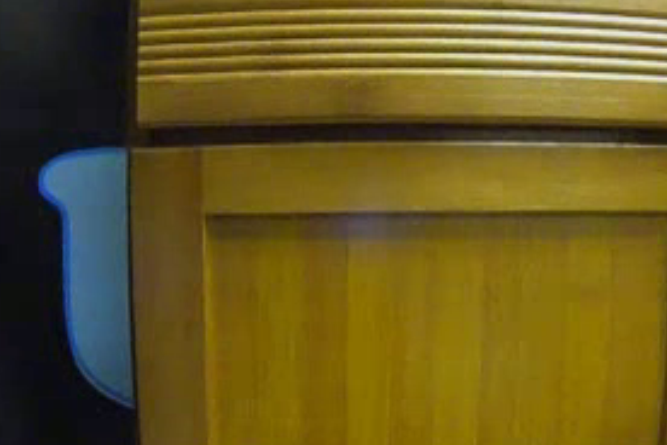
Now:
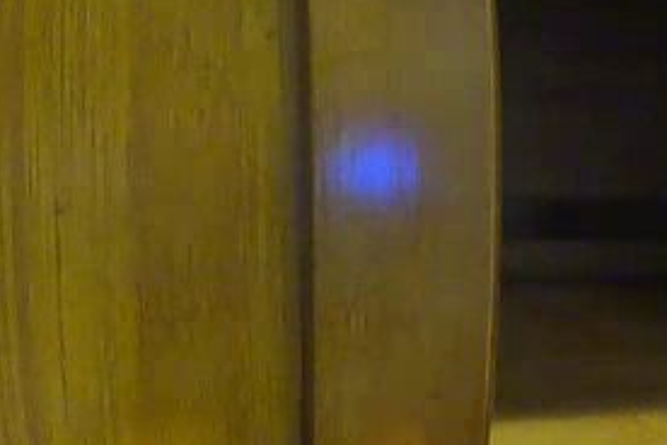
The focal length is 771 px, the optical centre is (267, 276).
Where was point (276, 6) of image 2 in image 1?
[662, 342]
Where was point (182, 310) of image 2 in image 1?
out of view
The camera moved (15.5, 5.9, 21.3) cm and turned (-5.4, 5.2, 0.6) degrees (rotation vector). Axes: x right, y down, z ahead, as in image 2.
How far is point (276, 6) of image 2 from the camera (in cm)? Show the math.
In image 1: (662, 342)
Lens distortion: too large to triangulate
Depth by eye ≈ 13.8 cm
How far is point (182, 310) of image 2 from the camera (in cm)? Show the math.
In image 1: out of view, so can't triangulate
Depth by eye ≈ 14.9 cm
